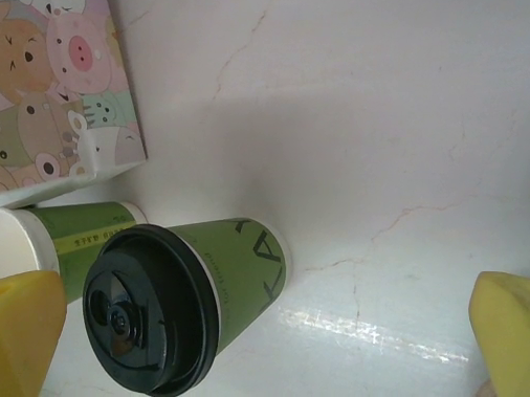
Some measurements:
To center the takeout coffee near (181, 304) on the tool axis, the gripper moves 4.0 centimeters left and 8.1 centimeters down.
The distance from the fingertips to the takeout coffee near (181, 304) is 11.3 centimeters.
